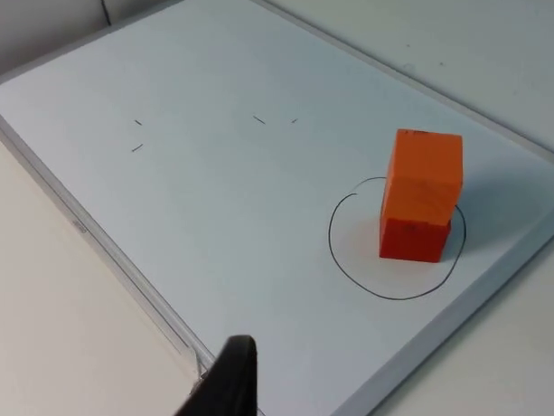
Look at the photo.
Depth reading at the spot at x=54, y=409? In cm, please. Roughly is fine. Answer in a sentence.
It's 41 centimeters away.

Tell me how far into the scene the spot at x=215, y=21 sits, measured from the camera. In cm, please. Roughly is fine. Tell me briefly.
75 centimeters, roughly.

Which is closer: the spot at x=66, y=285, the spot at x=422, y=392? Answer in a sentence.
I'd say the spot at x=422, y=392.

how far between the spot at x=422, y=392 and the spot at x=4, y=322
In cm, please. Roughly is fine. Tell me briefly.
34 centimeters or so.

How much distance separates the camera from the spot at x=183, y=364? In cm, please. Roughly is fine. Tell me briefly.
43 centimeters or so.

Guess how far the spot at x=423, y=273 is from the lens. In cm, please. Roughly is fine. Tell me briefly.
Somewhere near 47 centimeters.

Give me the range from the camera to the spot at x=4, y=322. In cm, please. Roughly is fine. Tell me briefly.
Estimated at 47 centimeters.

